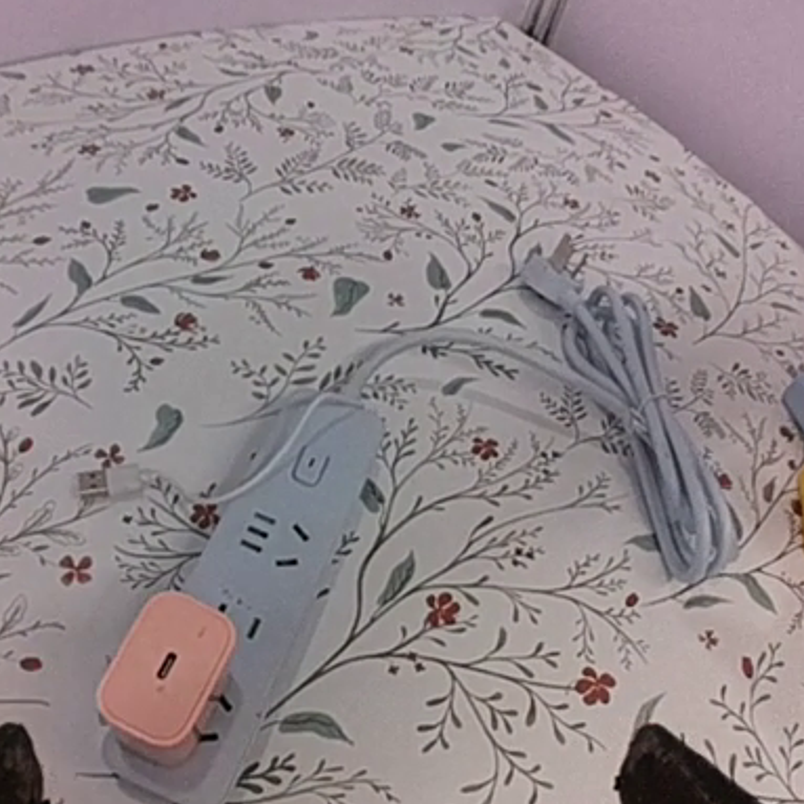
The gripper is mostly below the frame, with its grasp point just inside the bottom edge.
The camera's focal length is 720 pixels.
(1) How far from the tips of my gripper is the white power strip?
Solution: About 158 mm.
